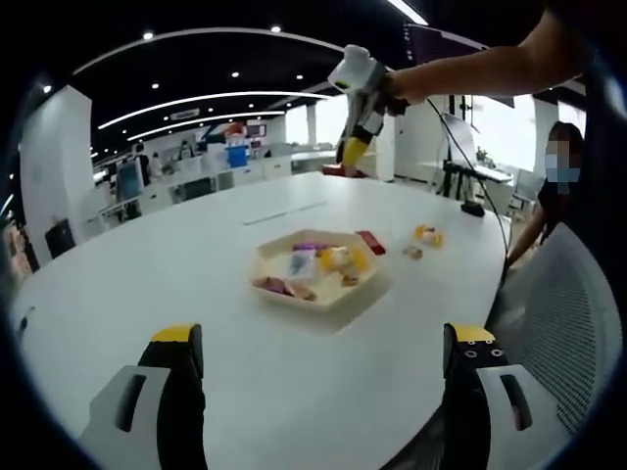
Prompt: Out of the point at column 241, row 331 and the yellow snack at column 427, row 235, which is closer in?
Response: Should be the point at column 241, row 331.

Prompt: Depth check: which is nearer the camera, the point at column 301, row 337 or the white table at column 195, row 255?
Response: The point at column 301, row 337 is closer.

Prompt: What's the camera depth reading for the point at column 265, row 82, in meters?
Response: 3.997 meters, roughly.

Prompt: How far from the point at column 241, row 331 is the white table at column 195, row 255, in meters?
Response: approx 0.277 meters

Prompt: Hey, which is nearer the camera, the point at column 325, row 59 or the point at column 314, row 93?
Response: The point at column 325, row 59, it seems.

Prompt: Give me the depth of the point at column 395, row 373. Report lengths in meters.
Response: The depth is 0.174 meters.

